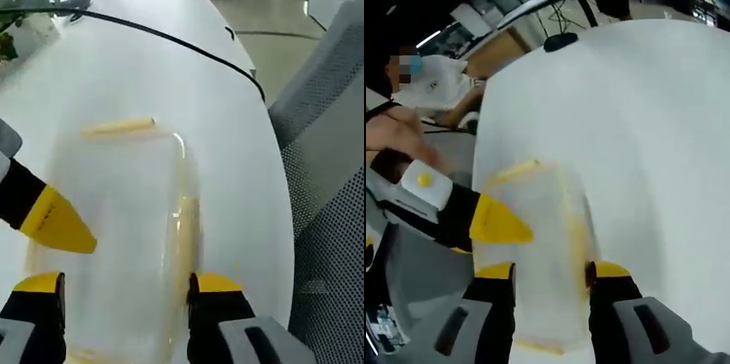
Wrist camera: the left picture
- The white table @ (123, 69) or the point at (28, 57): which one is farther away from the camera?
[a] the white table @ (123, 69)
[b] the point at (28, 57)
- [b]
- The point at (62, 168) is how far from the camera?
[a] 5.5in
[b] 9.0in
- [b]
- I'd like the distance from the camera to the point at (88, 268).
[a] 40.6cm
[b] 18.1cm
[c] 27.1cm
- [b]
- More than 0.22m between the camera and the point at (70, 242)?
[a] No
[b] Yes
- [a]
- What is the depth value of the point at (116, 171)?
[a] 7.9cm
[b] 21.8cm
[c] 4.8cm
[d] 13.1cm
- [b]
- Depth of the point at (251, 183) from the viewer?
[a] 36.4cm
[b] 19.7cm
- [b]
